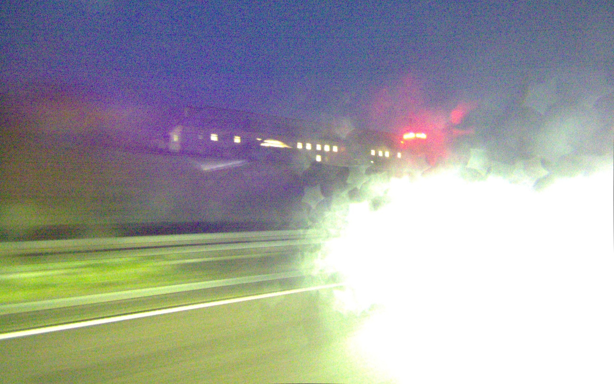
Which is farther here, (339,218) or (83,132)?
(339,218)

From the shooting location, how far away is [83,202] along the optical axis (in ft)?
17.7

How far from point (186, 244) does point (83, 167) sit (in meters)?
2.18

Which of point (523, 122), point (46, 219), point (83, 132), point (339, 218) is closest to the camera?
point (46, 219)

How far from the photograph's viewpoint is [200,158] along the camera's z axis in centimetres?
631

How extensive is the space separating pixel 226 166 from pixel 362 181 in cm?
370

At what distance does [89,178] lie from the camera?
5403mm

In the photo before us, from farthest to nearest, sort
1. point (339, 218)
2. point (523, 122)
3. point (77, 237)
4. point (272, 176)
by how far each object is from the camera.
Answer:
1. point (523, 122)
2. point (339, 218)
3. point (272, 176)
4. point (77, 237)

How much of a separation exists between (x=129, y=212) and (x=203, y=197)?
1.34m

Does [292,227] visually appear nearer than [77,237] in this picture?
No

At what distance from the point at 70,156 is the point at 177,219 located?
1976mm

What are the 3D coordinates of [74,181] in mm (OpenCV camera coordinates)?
(-3955, -209, 5306)

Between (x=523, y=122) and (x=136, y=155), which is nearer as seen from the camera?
(x=136, y=155)

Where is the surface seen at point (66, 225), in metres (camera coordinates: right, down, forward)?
(-4.05, 0.51, 5.26)

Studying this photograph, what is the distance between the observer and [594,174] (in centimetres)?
1551

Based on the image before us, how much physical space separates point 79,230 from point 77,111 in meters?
1.96

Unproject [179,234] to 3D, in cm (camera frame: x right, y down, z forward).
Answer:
(-255, 76, 619)

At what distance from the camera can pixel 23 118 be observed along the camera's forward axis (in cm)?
507

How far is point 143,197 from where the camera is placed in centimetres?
584

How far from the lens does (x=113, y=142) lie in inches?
221

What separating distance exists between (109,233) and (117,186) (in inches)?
31.3

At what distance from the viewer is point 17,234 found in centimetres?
494

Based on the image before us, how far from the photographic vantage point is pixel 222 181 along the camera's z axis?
657 centimetres
